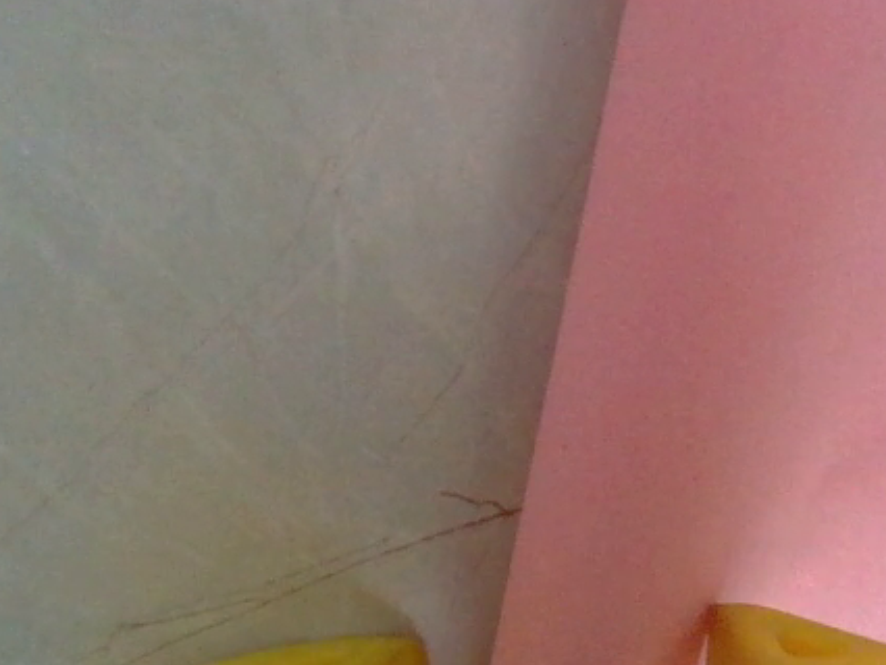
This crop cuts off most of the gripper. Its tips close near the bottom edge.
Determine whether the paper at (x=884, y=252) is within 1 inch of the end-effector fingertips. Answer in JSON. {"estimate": false}
